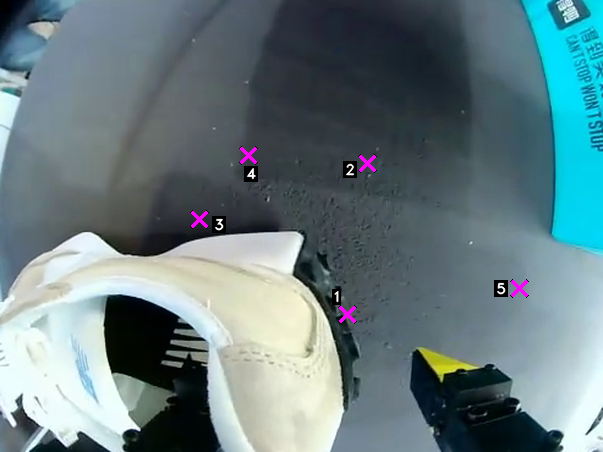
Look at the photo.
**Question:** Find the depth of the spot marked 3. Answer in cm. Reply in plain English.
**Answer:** The distance from the camera to the spot marked 3 comes out to 14.6 centimetres.

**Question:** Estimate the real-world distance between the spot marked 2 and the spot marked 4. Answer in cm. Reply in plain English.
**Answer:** The Euclidean distance from the spot marked 2 to the spot marked 4 measures 7.0 centimetres.

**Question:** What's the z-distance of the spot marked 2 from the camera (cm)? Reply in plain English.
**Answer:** The picture puts the spot marked 2 at a depth of 14.6 centimetres.

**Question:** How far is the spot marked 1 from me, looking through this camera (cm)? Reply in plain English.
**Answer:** The spot marked 1 is at a depth of 14.8 centimetres.

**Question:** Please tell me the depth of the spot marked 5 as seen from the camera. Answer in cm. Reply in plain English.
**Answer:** The scene depth at the spot marked 5 is 14.9 centimetres.

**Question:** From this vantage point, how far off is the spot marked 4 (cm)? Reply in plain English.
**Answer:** The depth of the spot marked 4 is 14.6 centimetres.

